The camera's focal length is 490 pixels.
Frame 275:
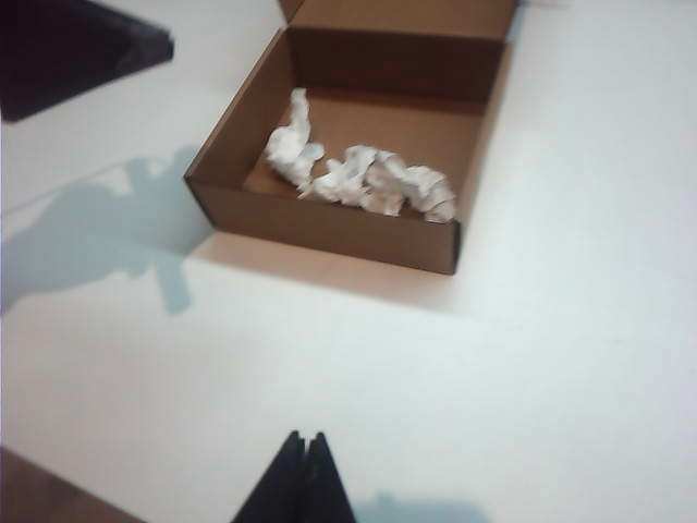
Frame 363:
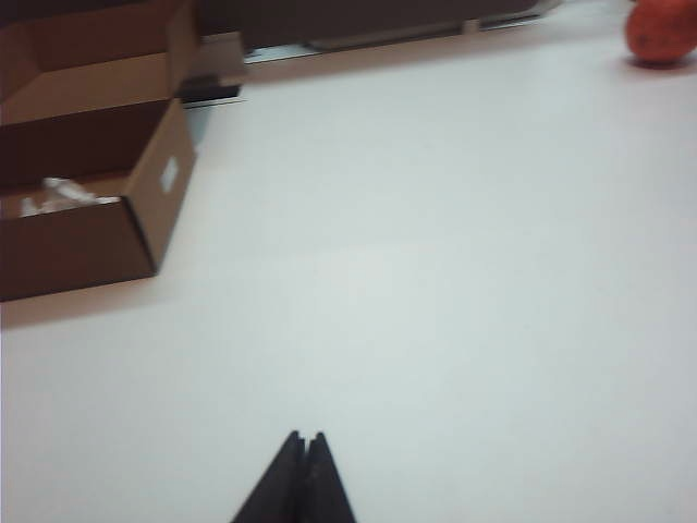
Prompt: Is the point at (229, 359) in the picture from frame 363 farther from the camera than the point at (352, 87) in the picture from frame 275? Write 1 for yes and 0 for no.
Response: 0

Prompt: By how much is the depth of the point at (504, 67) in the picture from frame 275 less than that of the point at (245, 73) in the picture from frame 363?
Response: 31.4 cm

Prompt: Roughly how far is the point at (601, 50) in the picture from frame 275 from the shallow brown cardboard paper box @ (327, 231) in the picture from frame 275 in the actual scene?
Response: 31.5 cm

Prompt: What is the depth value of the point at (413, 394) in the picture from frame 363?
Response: 24.3 cm

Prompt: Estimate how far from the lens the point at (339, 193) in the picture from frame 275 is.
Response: 37.9 cm

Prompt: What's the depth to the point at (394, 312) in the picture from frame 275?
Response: 34.8 cm

